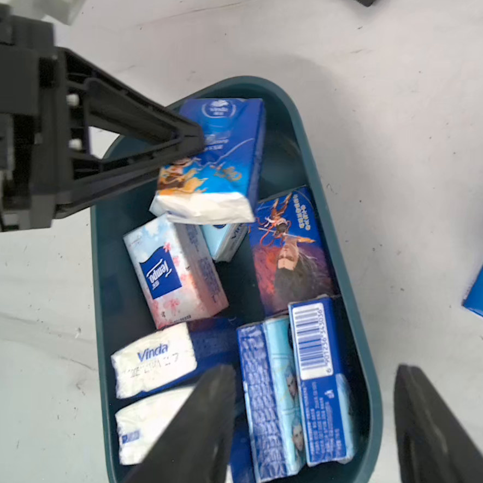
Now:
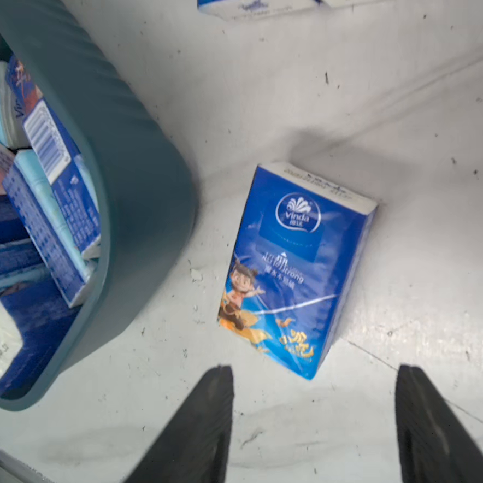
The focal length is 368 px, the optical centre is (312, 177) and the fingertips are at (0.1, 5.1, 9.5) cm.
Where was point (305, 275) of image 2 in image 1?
out of view
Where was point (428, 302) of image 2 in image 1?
out of view
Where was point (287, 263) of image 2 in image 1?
out of view
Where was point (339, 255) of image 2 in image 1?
out of view
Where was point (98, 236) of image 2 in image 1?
[335, 459]
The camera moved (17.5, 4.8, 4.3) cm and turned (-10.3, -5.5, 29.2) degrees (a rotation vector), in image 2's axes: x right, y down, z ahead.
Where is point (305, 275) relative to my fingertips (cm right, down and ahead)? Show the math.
Match in image 1: out of view, so can't triangulate
Depth ≈ 14.3 cm
Right of the camera ≈ -0.3 cm
Down from the camera ≈ 3.6 cm
From the fingertips = (right, down, depth) − fingertips = (-0.3, 3.6, 14.3) − (0.1, 5.1, 9.5) = (-0.4, -1.5, 4.8) cm
Would closing now pinch that exact spot? no
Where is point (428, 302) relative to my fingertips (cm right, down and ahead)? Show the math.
Match in image 1: out of view, so can't triangulate
Depth ≈ 15.8 cm
Right of the camera ≈ 5.0 cm
Down from the camera ≈ 5.0 cm
From the fingertips = (right, down, depth) − fingertips = (5.0, 5.0, 15.8) − (0.1, 5.1, 9.5) = (4.9, -0.1, 6.3) cm
Would closing now pinch that exact spot? no
